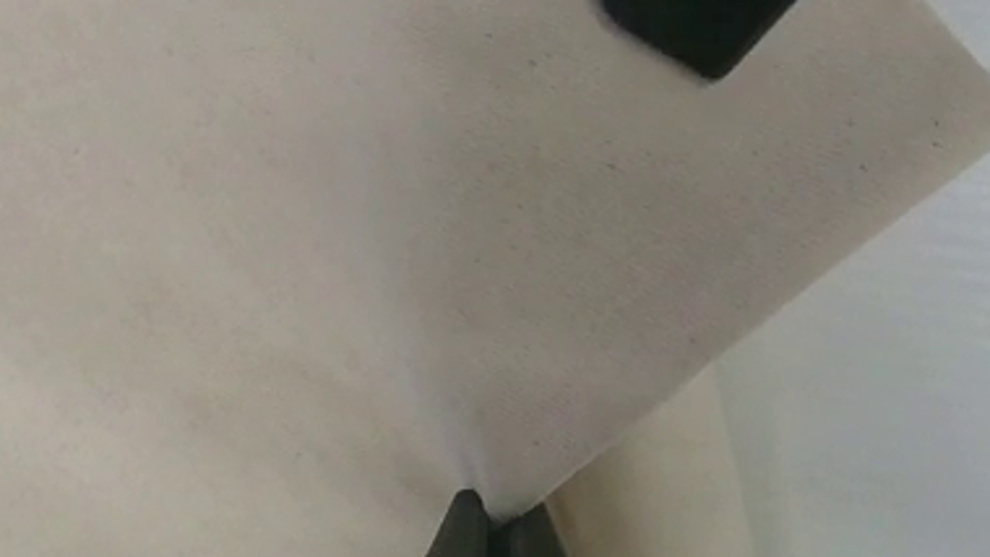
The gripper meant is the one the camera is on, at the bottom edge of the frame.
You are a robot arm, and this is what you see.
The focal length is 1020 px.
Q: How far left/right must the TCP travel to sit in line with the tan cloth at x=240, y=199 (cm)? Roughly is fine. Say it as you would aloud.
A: Left by five centimetres.
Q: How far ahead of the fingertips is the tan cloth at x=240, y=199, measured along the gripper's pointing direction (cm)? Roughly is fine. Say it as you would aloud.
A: Seven centimetres.
